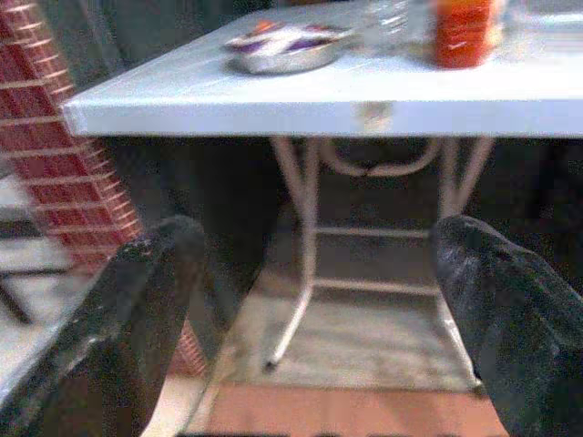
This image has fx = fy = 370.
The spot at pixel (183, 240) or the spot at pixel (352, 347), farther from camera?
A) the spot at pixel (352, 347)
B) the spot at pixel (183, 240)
A

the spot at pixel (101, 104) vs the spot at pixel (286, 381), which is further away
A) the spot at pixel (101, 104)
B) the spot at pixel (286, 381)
B

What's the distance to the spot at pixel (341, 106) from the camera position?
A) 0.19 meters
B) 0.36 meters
B

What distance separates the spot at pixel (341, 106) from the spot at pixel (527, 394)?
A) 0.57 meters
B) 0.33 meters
B

